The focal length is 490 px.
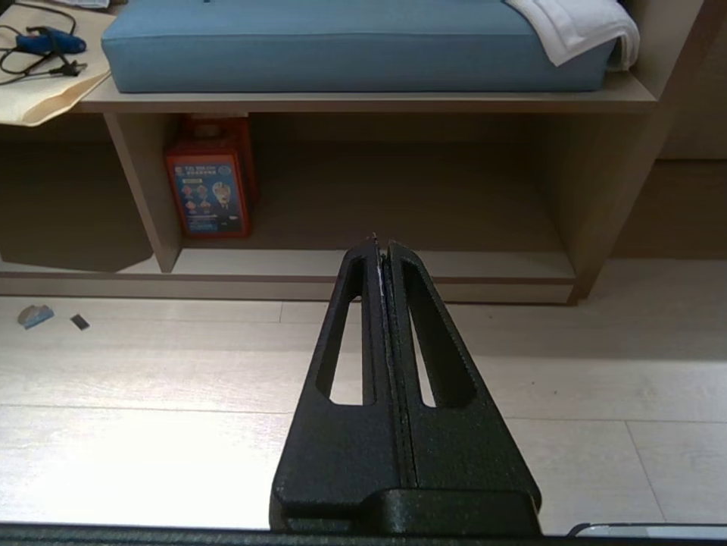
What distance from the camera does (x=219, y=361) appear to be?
0.89 m

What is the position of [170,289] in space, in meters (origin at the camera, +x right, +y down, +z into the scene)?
(-0.388, 0.032, 0.967)

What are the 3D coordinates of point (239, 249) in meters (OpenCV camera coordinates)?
(-0.252, -0.048, 0.990)

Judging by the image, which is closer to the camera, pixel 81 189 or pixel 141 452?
pixel 141 452

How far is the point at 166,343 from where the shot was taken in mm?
913

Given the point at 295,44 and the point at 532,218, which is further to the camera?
the point at 532,218

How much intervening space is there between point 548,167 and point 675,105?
0.38m

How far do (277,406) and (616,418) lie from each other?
0.56 metres

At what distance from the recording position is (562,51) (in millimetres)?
669

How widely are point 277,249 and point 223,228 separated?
0.394ft

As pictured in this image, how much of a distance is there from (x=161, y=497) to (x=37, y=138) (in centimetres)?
105.3

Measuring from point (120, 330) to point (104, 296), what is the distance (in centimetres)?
9.9

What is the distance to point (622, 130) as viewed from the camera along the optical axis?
80.0cm

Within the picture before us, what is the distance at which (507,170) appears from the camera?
1.20 metres

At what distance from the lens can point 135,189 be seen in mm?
804

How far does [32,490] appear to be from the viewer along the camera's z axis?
71.1cm

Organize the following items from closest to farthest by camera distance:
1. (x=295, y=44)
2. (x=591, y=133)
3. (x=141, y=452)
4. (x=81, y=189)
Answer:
(x=295, y=44)
(x=141, y=452)
(x=591, y=133)
(x=81, y=189)

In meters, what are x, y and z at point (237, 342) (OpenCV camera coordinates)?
(-0.239, 0.130, 0.921)

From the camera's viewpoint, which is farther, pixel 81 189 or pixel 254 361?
pixel 81 189

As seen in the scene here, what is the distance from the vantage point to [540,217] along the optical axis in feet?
3.53

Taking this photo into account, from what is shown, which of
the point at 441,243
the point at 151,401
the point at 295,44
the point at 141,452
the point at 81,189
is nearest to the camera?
the point at 295,44

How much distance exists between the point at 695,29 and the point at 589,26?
127 millimetres

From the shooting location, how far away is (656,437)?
80.8 cm
